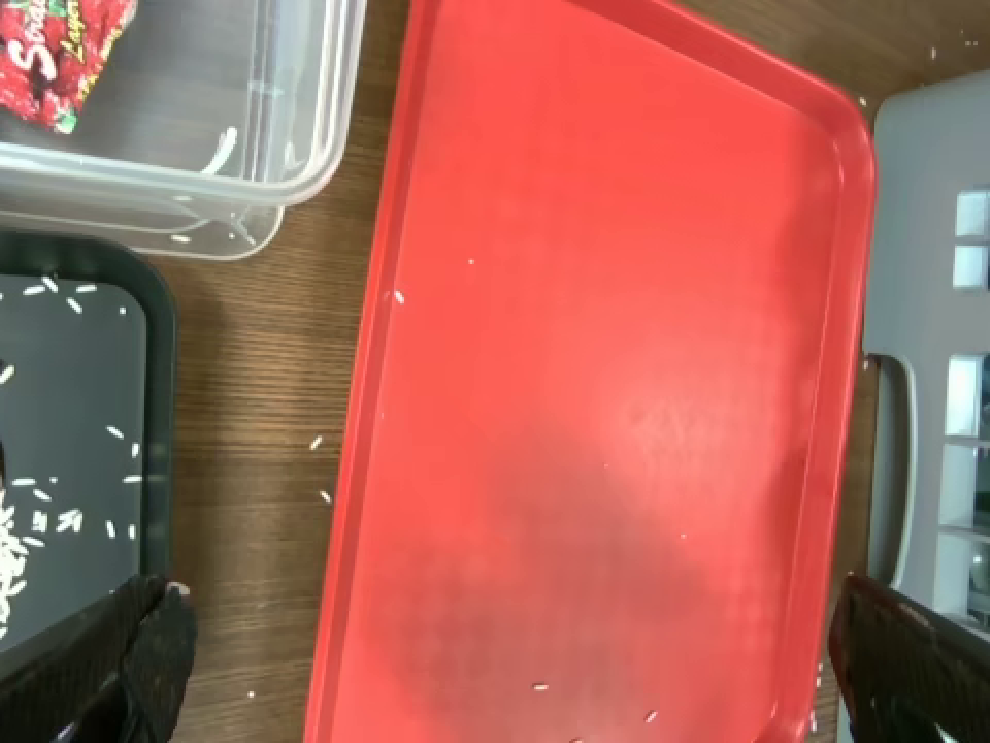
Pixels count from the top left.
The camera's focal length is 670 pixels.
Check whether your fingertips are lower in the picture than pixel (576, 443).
Yes.
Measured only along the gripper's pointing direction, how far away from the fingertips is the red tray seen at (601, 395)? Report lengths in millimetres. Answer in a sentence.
Ignoring sideways offset, the red tray seen at (601, 395) is ahead of the fingertips along the tool axis by 225 mm.
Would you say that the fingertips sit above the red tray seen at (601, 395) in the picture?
No.
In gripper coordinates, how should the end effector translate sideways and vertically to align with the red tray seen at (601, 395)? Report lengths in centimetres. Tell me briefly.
The gripper should go 4.4 cm right and 8.4 cm down.
